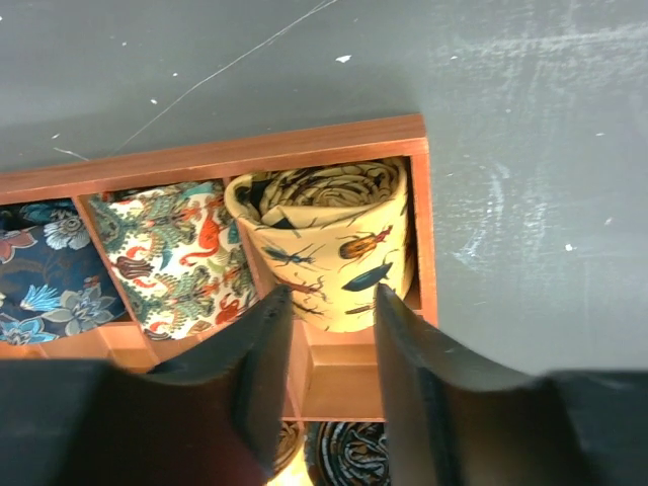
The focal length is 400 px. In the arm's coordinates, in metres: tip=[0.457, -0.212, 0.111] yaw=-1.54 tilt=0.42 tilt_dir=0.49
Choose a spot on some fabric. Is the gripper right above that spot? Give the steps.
Fabric: at (327, 227)
Where the gripper would land: (342, 263)
Offset right in the picture ≈ -0.005 m
Offset up in the picture ≈ 0.018 m
Picture right, in the arm's axes = (cos(yaw), sin(yaw)) = (cos(-1.54), sin(-1.54)) = (0.031, -1.000)
Picture up, in the arm's axes = (-sin(yaw), cos(yaw)) = (1.000, 0.031)
Move = offset right × picture right + offset up × picture up = -0.005 × (0.031, -1.000) + 0.018 × (1.000, 0.031) = (0.018, 0.006) m
Target = tip + move = (0.457, -0.212) + (0.018, 0.006) = (0.475, -0.206) m
Length of the move = √(0.018² + 0.006²) = 0.019 m
Lined up (within 0.02 m)? 0.019 < 0.02, so yes
